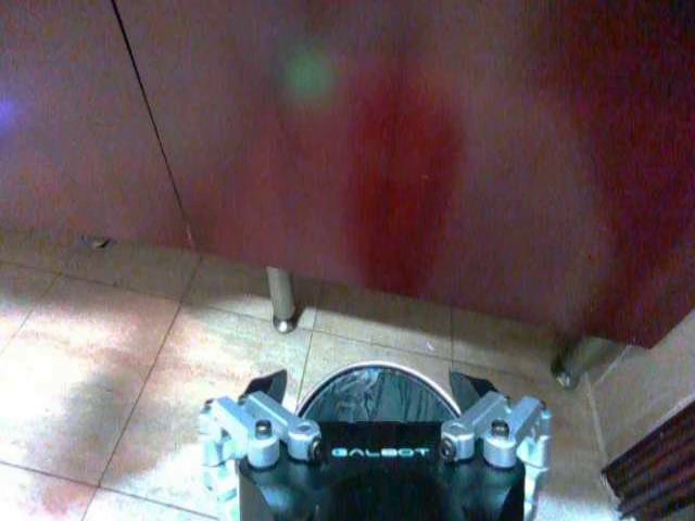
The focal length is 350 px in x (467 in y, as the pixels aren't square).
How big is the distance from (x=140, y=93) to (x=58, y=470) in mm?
515

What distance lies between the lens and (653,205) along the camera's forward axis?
408mm

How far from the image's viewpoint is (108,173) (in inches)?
20.47

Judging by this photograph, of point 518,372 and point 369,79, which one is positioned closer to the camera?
point 369,79

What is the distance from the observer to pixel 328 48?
1.206 ft

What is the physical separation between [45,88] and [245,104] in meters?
0.268

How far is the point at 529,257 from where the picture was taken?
1.585 ft

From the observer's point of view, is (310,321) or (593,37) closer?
(593,37)

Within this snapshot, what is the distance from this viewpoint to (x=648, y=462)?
553 millimetres

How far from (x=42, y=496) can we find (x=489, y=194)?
794 mm

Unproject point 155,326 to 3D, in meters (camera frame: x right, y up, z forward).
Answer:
(-0.417, -0.093, 0.757)

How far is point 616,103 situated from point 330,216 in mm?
338

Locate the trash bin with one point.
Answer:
[375,382]

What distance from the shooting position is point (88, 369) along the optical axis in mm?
695

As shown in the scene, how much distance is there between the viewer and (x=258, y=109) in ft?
1.383

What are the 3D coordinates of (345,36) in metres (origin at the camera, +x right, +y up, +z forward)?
(-0.004, 0.177, 0.357)

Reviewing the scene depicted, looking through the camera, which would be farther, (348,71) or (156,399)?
(156,399)

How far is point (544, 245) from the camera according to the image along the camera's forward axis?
0.468 m
